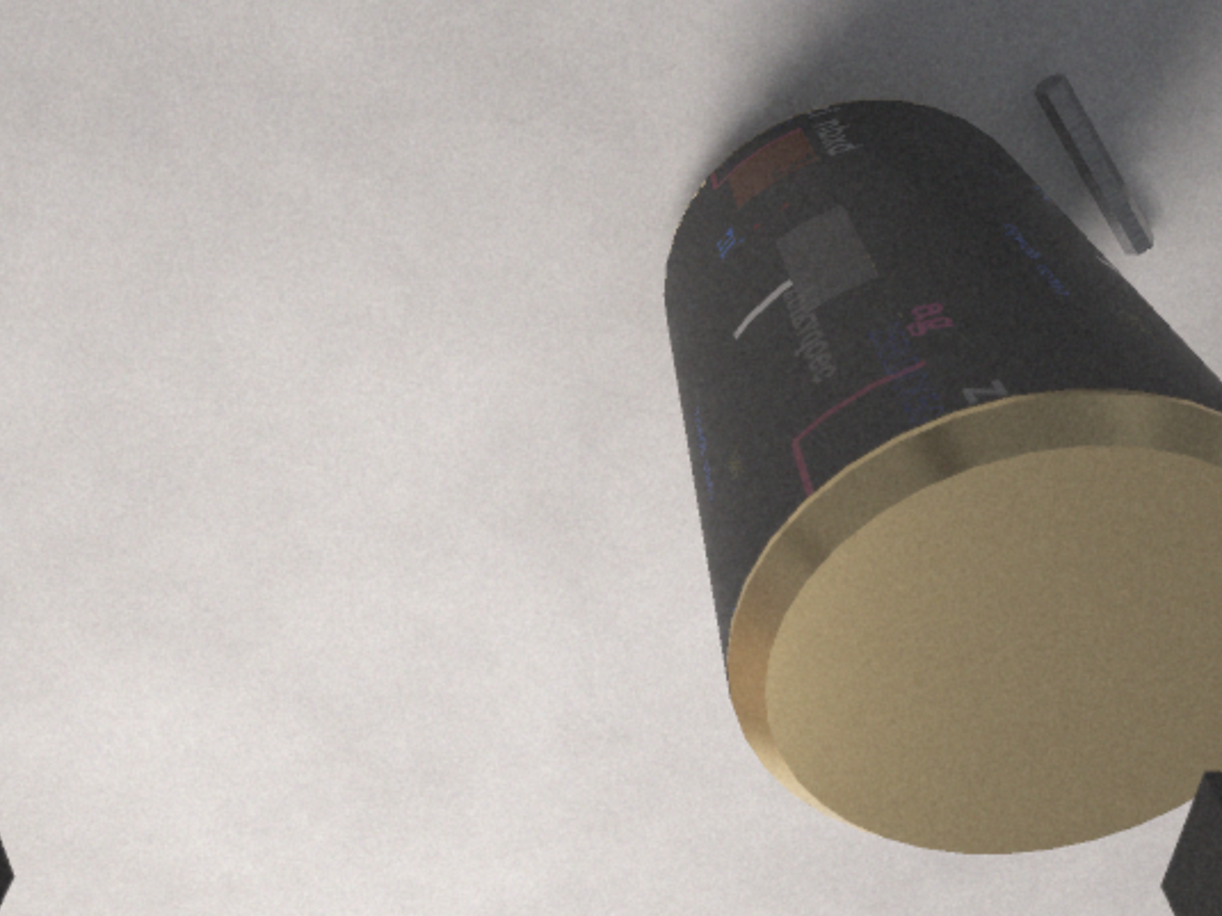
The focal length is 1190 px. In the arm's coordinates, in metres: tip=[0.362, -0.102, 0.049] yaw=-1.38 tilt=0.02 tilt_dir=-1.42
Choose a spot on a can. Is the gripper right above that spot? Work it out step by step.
Can: pixel (967, 496)
Going straight down, the gripper lands at: (569, 181)
Gap right in the picture ≈ 0.042 m
Gap up in the picture ≈ 0.006 m, after correcting for the viewing angle (in raw pixels, the point is below the landing spot)
Picture right, in the arm's axes = (cos(yaw), sin(yaw)) = (cos(-1.38), sin(-1.38)) = (0.190, -0.982)
Picture up, in the arm's axes = (-sin(yaw), cos(yaw)) = (0.982, 0.190)
Move = gap right × picture right + gap up × picture up = 0.042 × (0.190, -0.982) + 0.006 × (0.982, 0.190) = (0.014, -0.040) m
New position = tip + move = (0.362, -0.102) + (0.014, -0.040) = (0.376, -0.142) m
Length of the move = √(0.014² + (-0.040)²) = 0.042 m
Lined up (within 0.02 m)? 0.042 ≥ 0.02, so no
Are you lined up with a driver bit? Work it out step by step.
Driver bit: pixel (1095, 163)
Going straight down, the gripper lands at: (569, 181)
Gap right in the picture ≈ 0.098 m
Gap up in the picture ≈ 0.005 m
Picture right, in the arm's axes = (cos(yaw), sin(yaw)) = (cos(-1.38), sin(-1.38)) = (0.190, -0.982)
Picture up, in the arm's axes = (-sin(yaw), cos(yaw)) = (0.982, 0.190)
Move = gap right × picture right + gap up × picture up = 0.098 × (0.190, -0.982) + 0.005 × (0.982, 0.190) = (0.024, -0.095) m
New position = tip + move = (0.362, -0.102) + (0.024, -0.095) = (0.386, -0.197) m
Length of the move = √(0.024² + (-0.095)²) = 0.098 m
Lined up (within 0.02 m)? 0.098 ≥ 0.02, so no
